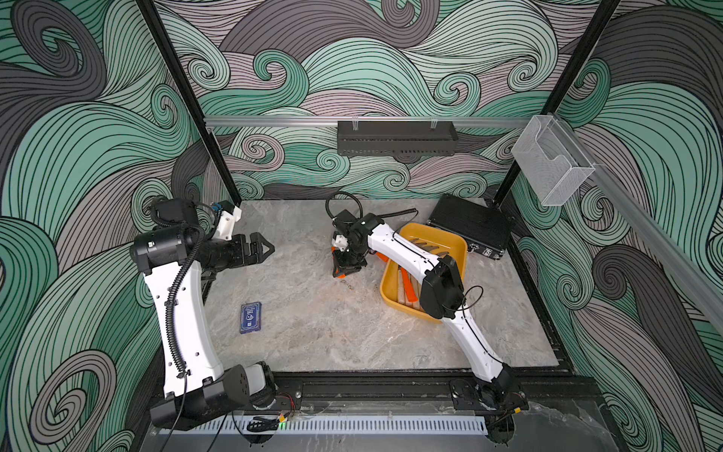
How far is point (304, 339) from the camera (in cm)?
84.9
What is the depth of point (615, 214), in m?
0.719
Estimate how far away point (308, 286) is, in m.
0.971
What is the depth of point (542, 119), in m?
0.949
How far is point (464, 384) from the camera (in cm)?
76.0
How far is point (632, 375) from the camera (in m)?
0.675
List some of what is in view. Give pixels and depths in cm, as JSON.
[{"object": "black aluminium carrying case", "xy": [478, 220], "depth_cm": 110.2}, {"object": "white slotted cable duct", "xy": [203, 426], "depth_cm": 42.9}, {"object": "blue playing card box", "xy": [250, 313], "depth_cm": 88.0}, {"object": "aluminium right side rail", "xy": [642, 217], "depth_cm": 62.7}]
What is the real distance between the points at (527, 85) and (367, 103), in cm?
52.7
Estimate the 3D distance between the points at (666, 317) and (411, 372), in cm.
60.7
